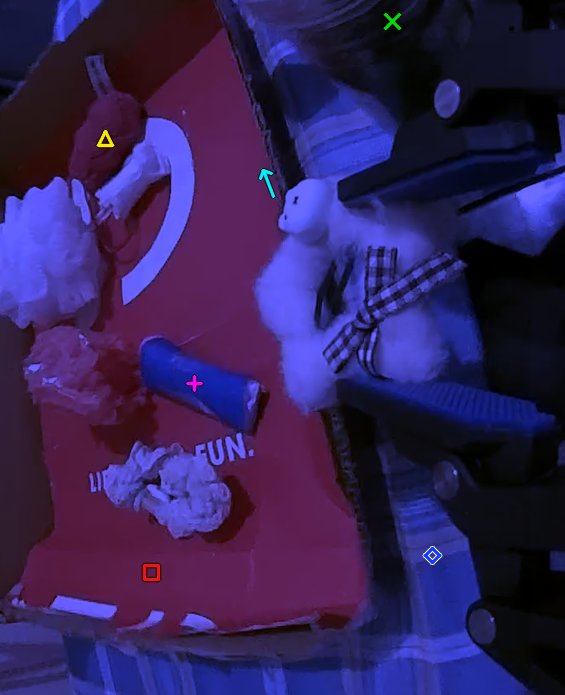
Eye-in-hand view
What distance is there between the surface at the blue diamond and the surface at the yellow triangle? Roughly 0.315 metres
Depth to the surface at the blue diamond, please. Roughly 0.184 metres
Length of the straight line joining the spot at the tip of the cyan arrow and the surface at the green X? Roughly 0.151 metres
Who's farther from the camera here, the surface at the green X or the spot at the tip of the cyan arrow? The spot at the tip of the cyan arrow
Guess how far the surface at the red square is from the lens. Roughly 0.243 metres
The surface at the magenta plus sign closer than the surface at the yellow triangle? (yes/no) Yes
